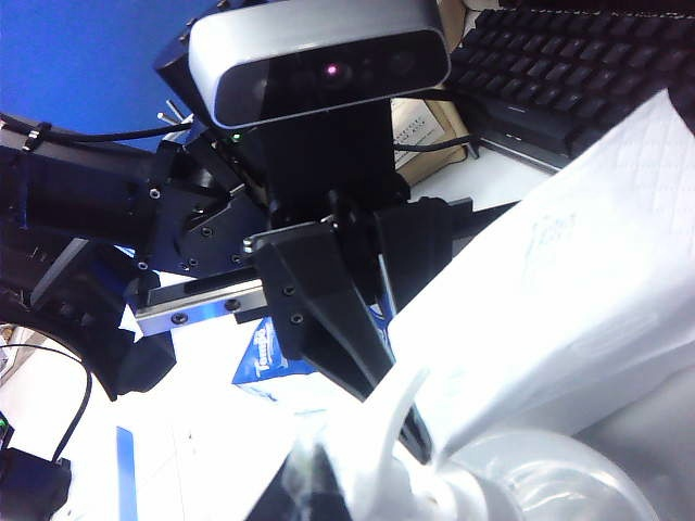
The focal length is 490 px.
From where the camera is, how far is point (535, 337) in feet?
0.41

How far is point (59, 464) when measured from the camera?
0.50 metres

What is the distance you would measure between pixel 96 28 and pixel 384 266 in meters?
0.51

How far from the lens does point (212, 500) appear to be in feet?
1.19

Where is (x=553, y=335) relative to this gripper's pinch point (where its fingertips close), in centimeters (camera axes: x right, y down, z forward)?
(5.8, -1.8, 2.7)

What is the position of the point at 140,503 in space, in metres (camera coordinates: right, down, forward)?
(-0.180, 0.206, 0.419)

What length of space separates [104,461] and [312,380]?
30.2 cm

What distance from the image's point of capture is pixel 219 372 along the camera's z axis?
0.45 meters

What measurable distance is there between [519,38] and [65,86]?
46.5 centimetres

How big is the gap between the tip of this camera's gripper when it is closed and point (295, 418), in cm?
27.5

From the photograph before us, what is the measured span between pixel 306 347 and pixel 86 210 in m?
0.13

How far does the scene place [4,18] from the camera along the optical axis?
1.600 feet

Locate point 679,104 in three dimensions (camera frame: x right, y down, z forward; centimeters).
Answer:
(16.8, -8.0, 25.5)

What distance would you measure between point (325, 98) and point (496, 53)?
292 mm

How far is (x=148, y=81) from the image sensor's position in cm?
56.0

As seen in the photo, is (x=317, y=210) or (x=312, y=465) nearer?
(x=312, y=465)

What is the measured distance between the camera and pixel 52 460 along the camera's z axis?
51.2cm

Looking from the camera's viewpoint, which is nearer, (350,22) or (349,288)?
(350,22)

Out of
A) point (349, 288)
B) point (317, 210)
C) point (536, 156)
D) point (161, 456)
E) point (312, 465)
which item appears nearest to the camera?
point (312, 465)

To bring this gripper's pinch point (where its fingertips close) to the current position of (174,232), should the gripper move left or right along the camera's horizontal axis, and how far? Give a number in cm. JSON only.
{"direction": "left", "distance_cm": 7.6}

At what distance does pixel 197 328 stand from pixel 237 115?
0.41 metres

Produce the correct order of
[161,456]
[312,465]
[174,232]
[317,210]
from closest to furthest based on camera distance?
[312,465] → [317,210] → [174,232] → [161,456]

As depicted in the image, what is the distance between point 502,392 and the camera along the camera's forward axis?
4.99 inches

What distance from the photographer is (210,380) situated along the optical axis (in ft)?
1.47

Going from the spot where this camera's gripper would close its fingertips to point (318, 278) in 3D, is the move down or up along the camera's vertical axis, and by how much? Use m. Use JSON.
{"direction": "up", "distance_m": 0.031}

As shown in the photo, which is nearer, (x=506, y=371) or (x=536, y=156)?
(x=506, y=371)

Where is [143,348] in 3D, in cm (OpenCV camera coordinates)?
(-51.3, 22.0, 121.2)
